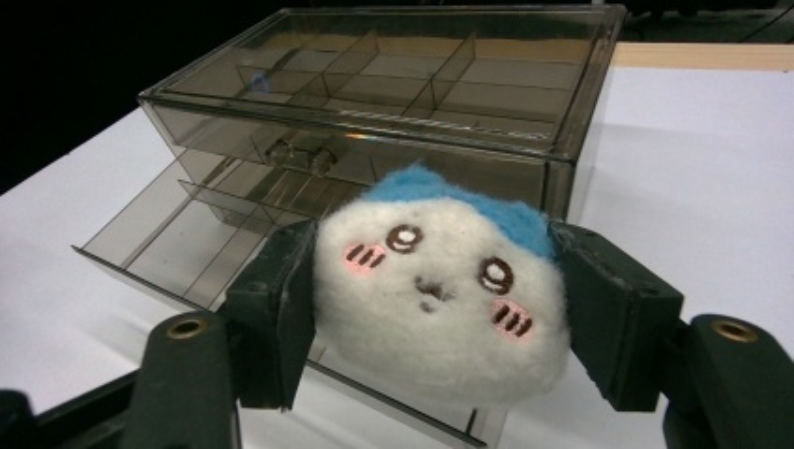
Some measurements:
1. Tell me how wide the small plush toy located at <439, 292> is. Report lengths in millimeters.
48 mm.
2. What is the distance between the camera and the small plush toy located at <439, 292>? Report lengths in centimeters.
7.1 cm.
